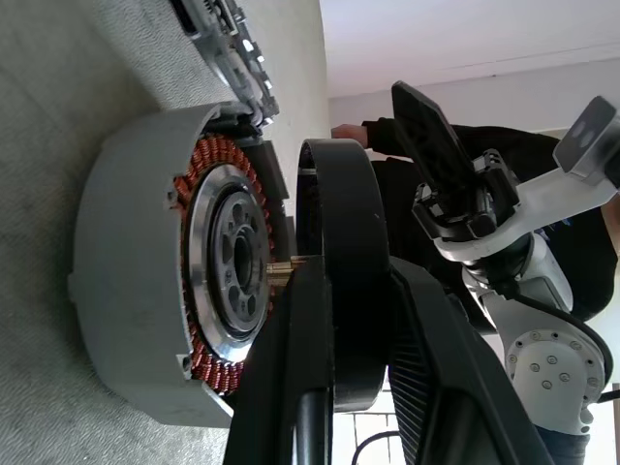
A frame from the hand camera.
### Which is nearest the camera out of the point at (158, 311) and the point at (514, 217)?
The point at (158, 311).

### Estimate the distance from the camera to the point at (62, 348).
8.5 cm.

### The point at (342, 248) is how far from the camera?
8.5 cm.

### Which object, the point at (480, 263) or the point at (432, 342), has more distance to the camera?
The point at (480, 263).

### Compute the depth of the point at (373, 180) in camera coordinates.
9.8 cm.

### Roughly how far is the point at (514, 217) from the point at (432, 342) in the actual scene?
19.9 cm.

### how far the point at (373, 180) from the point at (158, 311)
6.1 cm.

